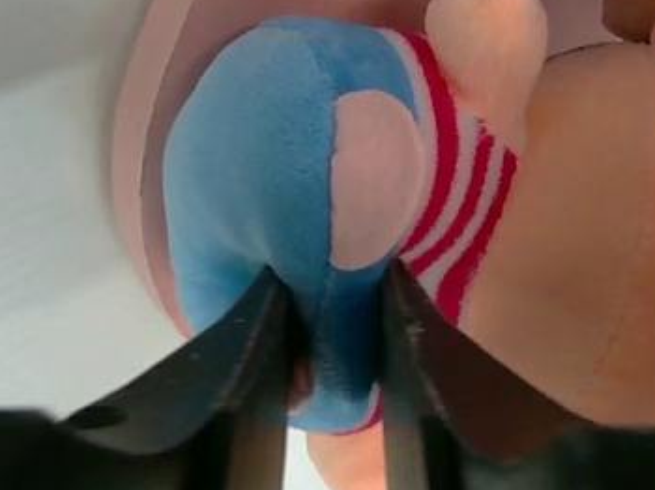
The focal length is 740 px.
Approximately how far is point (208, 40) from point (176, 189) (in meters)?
0.044

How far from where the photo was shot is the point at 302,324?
0.433ft

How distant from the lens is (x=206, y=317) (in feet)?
0.506

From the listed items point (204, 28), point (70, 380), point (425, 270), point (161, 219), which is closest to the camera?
point (425, 270)

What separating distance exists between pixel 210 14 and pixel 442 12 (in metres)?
0.058

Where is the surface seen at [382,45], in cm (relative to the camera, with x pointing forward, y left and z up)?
(13.7, -1.1, 3.8)

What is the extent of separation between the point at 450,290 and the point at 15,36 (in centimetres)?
11.2

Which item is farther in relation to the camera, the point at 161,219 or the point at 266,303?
the point at 161,219

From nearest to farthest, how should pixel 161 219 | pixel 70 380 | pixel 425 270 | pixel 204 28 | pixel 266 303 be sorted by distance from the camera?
pixel 266 303, pixel 425 270, pixel 204 28, pixel 161 219, pixel 70 380

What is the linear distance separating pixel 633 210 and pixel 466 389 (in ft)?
0.301

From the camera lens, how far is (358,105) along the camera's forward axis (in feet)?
0.405

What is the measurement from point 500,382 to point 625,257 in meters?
0.086

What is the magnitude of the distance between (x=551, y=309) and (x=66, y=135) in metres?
0.123

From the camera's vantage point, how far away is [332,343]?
5.22 inches

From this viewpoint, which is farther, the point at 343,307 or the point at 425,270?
the point at 425,270

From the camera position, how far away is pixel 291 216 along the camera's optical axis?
0.413 feet

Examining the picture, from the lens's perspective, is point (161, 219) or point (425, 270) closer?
point (425, 270)

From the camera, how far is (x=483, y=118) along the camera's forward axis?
148 millimetres

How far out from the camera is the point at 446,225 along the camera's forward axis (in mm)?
149

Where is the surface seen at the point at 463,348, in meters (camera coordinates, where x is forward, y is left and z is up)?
(0.098, -0.018, -0.014)

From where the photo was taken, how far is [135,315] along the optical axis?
0.742ft

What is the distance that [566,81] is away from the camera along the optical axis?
168 millimetres

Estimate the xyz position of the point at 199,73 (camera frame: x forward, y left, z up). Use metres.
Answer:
(0.179, 0.031, 0.042)
